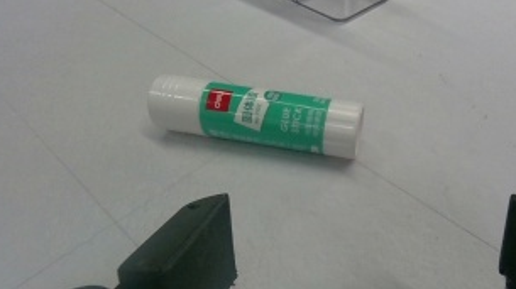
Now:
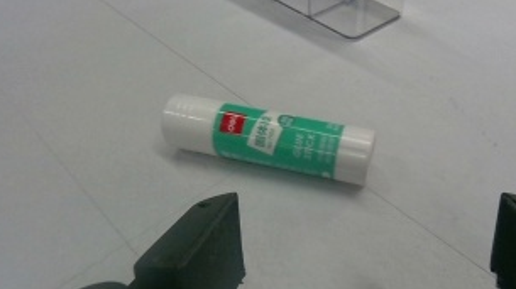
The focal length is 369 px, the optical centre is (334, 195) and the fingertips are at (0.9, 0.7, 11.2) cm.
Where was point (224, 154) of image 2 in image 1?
[212, 133]
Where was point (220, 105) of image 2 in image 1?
[206, 84]
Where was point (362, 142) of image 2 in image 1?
[350, 114]
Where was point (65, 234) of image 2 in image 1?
[53, 215]
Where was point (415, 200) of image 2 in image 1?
[406, 172]
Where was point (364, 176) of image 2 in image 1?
[354, 150]
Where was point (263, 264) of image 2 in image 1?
[253, 238]
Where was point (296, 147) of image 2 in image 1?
[284, 122]
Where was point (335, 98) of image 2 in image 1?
[323, 78]
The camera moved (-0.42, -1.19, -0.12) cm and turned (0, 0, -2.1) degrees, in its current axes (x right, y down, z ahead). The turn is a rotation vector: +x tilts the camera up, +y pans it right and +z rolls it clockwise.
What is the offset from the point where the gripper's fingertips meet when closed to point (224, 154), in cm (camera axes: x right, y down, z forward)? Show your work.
In image 1: (212, 133)
Lens distortion: small
Without the rotation = (212, 133) rotated by (0, 0, 2.1) degrees = (214, 129)
Parallax in y = 129 - 154 = -25 px
Pixels from centre = 129 - 195 = -66 px
Depth = (focal length * move down - pixels from centre * move ahead) / parallax = (369 * (-1.19) - (-66) * (-0.12)) / (-25) = (-439.11 - 7.92) / (-25) = -447.03 / (-25) = 17.9 cm
Right of the camera = (x - centre x) * depth / focal length = (224 - 334) * 17.9 / 369 = -5.3 cm
Down from the camera = (y - centre y) * depth / focal length = (154 - 195) * 17.9 / 369 = -2.0 cm
From the fingertips = (right, down, depth) - fingertips = (-5.3, -2.0, 17.9) - (0.9, 0.7, 11.2) = (-6.2, -2.7, 6.7) cm
Would the fingertips close on that exact spot? no
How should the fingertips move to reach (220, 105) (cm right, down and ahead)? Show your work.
In image 1: (206, 84)
Lens distortion: small
Without the rotation = (206, 84) rotated by (0, 0, 2.1) degrees = (210, 79)
Parallax in y = 79 - 105 = -26 px
Pixels from centre = 79 - 195 = -116 px
Depth = (focal length * move down - pixels from centre * move ahead) / parallax = (369 * (-1.19) - (-116) * (-0.12)) / (-26) = (-439.11 - 13.92) / (-26) = -453.03 / (-26) = 17.4 cm
Right of the camera = (x - centre x) * depth / focal length = (220 - 334) * 17.4 / 369 = -5.4 cm
Down from the camera = (y - centre y) * depth / focal length = (105 - 195) * 17.4 / 369 = -4.2 cm
From the fingertips = (right, down, depth) - fingertips = (-5.4, -4.2, 17.4) - (0.9, 0.7, 11.2) = (-6.3, -4.9, 6.2) cm
Would the fingertips close on that exact spot? no
